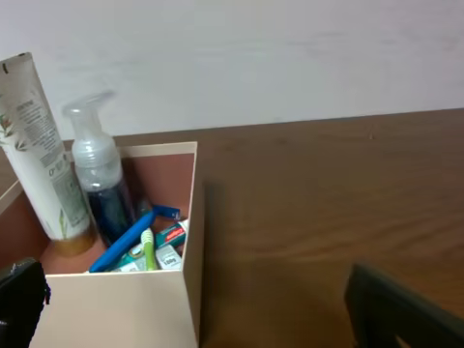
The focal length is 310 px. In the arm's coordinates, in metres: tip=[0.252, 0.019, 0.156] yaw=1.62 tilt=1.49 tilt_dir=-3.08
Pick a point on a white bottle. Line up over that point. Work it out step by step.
White bottle: at (94, 149)
Going straight down, the gripper lands: below the image
Error right in the image ~ -0.097 m
Error up in the image ~ 0.197 m
Image right, in the arm's axes = (cos(yaw), sin(yaw)) = (cos(1.62), sin(1.62)) = (-0.049, 0.999)
Image up, in the arm's axes = (-sin(yaw), cos(yaw)) = (-0.999, -0.049)
Move = error right * image right + error up * image up = -0.097 * (-0.049, 0.999) + 0.197 * (-0.999, -0.049) = (-0.192, -0.107) m
Goal = tip + move = (0.252, 0.019) + (-0.192, -0.107) = (0.060, -0.088) m
Distance to move = sqrt((-0.192)**2 + (-0.107)**2) = 0.220 m
Lined up before the move (within 0.02 m)? 0.220 >= 0.02, so no
